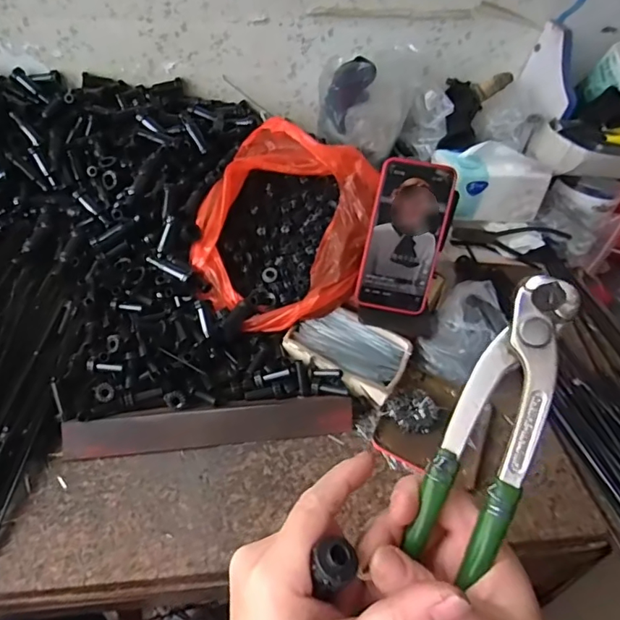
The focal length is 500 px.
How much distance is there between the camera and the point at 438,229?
566 millimetres

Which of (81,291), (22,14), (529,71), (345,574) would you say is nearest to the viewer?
(345,574)

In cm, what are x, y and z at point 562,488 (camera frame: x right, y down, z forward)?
(23.9, 17.2, 54.3)

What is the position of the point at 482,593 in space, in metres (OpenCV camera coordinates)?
(0.073, 0.124, 0.243)

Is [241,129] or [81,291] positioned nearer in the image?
[81,291]

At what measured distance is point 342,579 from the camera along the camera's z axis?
218mm

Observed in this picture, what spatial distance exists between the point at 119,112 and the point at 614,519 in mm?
742

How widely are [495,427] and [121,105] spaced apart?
0.65 meters

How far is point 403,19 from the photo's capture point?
2.522ft

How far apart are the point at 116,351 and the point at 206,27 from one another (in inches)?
19.87

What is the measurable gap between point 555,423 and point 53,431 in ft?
1.72

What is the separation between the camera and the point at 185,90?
29.94 inches

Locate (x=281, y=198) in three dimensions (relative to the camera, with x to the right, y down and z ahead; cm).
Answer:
(-4.2, -14.8, 65.4)

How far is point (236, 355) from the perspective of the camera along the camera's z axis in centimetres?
56.1

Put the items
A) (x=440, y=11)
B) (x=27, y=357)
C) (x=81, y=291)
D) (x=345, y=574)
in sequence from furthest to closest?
1. (x=440, y=11)
2. (x=81, y=291)
3. (x=27, y=357)
4. (x=345, y=574)

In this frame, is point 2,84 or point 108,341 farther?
point 2,84

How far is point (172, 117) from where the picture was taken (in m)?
0.69

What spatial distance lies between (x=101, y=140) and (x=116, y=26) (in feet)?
0.55

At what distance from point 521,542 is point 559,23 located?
2.481ft

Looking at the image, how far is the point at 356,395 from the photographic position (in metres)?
0.55

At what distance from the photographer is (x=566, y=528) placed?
519 mm

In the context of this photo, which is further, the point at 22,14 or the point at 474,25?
the point at 474,25

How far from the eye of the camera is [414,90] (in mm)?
751
